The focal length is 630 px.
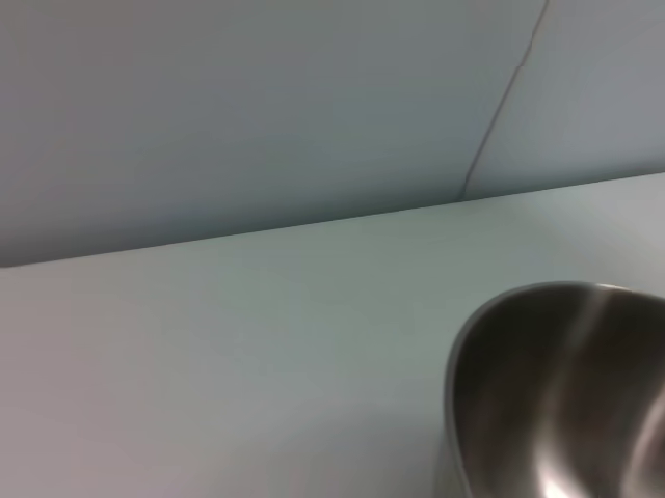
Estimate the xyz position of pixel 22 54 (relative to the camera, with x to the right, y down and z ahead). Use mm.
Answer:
(-139, -91, 294)

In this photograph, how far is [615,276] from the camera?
1.615 feet

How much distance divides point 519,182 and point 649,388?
33.2 cm

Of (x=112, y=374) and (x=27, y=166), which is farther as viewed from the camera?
(x=27, y=166)

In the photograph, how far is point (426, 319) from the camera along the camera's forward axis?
385 millimetres

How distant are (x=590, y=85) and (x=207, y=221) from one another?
1.220ft

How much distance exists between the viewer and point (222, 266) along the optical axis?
0.374 m

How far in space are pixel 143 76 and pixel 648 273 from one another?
41.0 centimetres

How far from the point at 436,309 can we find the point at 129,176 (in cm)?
20.1

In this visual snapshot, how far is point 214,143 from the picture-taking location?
380 millimetres

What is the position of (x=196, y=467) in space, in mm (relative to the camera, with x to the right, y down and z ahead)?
(-53, 89, 262)

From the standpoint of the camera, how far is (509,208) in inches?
21.43

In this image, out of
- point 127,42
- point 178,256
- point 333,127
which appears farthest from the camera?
point 333,127

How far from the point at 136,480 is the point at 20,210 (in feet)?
0.550

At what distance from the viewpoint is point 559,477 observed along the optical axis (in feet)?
0.983

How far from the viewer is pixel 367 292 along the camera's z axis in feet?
1.285

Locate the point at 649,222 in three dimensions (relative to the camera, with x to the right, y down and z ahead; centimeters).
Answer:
(30.4, -2.7, 59.9)

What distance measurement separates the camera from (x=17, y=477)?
0.239 meters

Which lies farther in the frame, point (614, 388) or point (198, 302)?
point (198, 302)

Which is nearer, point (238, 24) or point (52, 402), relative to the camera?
point (52, 402)

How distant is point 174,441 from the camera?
0.269m

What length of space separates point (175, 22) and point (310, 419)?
0.685 ft

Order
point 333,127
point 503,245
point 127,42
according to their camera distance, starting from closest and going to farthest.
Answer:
point 127,42 < point 333,127 < point 503,245
